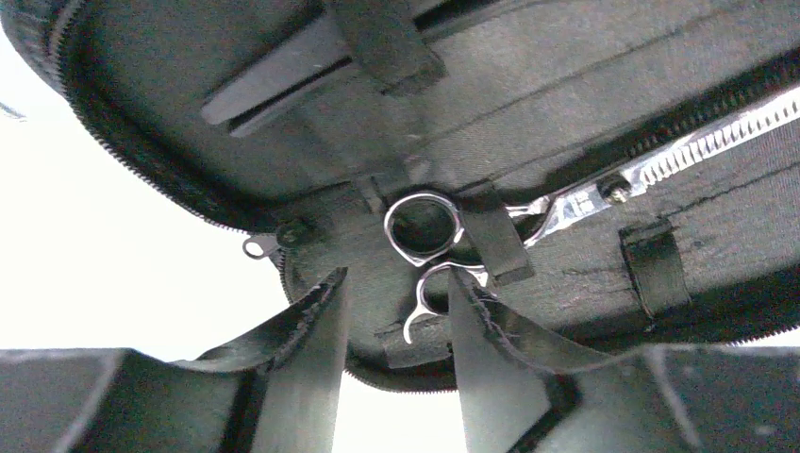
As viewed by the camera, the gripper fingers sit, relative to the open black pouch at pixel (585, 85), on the left.
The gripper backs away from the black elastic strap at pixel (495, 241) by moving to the left.
